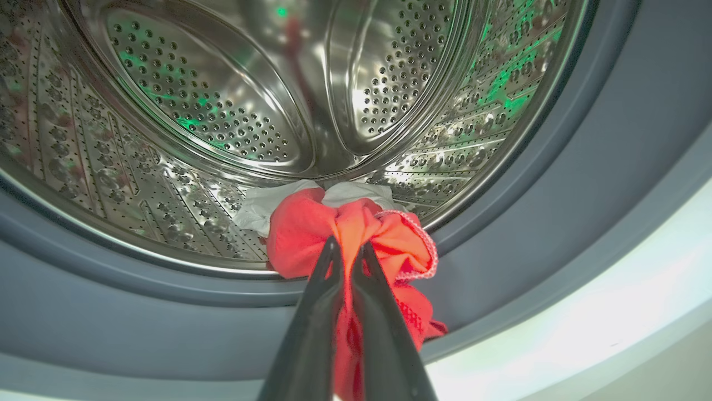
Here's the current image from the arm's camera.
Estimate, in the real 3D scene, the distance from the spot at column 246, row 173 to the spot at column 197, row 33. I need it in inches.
Roughly 7.4in
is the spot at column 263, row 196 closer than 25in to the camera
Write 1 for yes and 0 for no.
1
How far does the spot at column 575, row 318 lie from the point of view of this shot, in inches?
Roughly 5.8in
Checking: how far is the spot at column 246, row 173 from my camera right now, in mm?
Roughly 421mm
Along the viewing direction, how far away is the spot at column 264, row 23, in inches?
Roughly 12.4in
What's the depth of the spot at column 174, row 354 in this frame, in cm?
Roughly 13.7cm
